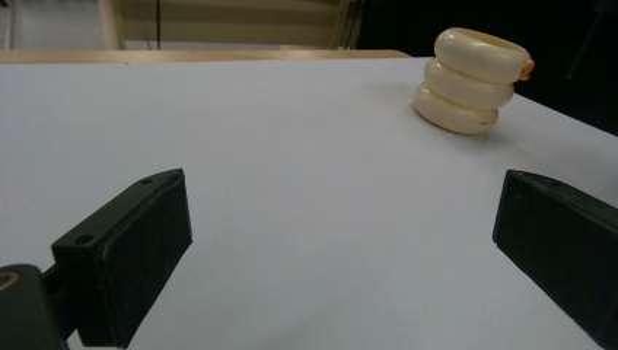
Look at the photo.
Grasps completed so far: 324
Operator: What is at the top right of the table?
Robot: It is a shiny, cream-coloured object that looks like three stacked rings, with a small orange part on its side.
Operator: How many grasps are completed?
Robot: 324 grasps have been completed so far.
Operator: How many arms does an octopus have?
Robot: Eight arms
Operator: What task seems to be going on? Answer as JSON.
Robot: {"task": "unclear; possibly about to pick up the cream-coloured ringed object"}
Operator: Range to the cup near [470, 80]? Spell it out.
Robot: thirty-three centimetres
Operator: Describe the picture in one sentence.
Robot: Two dark gripper jaws are open above a white tabletop, with a cream-coloured object shaped like stacked rings standing near the far right edge.
